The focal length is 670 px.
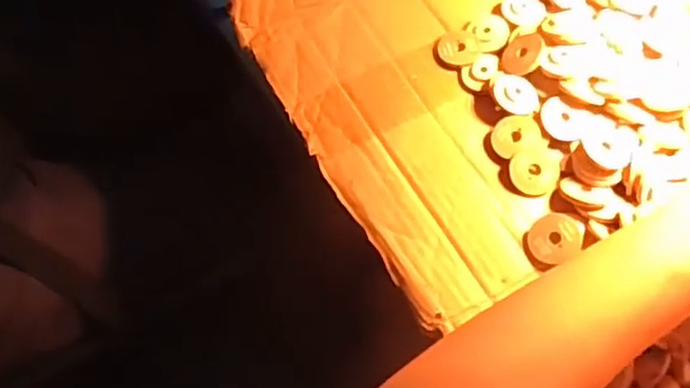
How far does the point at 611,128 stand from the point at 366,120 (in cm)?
14.1

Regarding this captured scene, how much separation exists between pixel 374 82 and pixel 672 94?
18.0cm

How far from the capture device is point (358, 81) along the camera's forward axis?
0.415 m

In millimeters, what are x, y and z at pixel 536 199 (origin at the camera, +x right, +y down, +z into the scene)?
(109, 3, 382)

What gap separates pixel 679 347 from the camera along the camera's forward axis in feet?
1.062

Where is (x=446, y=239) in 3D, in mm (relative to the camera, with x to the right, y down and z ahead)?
(56, 25, 372)

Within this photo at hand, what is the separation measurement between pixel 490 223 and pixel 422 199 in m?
0.040

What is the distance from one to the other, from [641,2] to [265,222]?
1.356 feet

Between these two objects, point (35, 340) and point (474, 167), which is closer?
point (474, 167)

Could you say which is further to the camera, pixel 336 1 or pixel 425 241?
pixel 336 1

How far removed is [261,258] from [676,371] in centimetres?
43.7

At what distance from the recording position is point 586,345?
254mm

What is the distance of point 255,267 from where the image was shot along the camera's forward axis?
67.7 cm

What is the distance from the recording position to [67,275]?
525 mm

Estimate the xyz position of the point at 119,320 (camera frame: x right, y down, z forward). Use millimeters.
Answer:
(-186, 104, 556)

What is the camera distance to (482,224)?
14.80 inches

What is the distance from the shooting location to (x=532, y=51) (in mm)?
402

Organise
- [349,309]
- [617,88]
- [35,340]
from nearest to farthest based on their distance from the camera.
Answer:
1. [617,88]
2. [35,340]
3. [349,309]

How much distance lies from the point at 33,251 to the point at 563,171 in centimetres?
38.9

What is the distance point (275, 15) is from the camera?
0.431 m

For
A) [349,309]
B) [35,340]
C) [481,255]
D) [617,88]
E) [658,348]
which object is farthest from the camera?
[349,309]

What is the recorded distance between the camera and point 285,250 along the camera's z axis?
2.302 feet

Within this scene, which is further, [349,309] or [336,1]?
[349,309]
